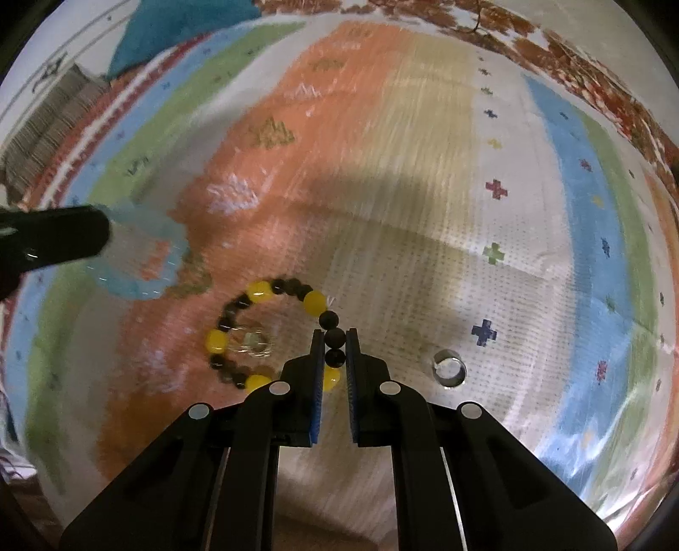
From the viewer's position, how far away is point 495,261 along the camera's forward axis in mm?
154

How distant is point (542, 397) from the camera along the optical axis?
12.1 cm

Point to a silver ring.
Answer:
(447,368)

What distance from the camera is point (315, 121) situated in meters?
0.20

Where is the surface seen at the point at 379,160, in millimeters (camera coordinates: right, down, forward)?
(30, -88, 182)

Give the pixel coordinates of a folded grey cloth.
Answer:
(47, 115)

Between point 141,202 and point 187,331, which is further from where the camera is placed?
point 141,202

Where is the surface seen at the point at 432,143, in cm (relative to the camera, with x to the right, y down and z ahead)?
(7.8, -11.1, 18.7)

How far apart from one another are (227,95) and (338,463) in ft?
1.14

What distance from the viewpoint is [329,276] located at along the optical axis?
0.16m

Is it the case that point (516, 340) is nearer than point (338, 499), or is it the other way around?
point (338, 499)

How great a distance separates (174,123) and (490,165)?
0.33 meters

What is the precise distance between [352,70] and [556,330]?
1.043 feet

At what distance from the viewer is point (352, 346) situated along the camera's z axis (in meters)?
0.10

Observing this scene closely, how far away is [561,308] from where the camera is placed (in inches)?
5.47

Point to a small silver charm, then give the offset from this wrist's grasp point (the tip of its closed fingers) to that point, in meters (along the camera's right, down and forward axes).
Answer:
[254,341], offset (-0.050, 0.001, 0.014)

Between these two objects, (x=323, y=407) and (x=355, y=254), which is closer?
(x=323, y=407)

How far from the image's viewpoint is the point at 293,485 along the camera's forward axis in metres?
0.12

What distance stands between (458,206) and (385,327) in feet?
0.33

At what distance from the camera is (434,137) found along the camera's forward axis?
0.19 meters
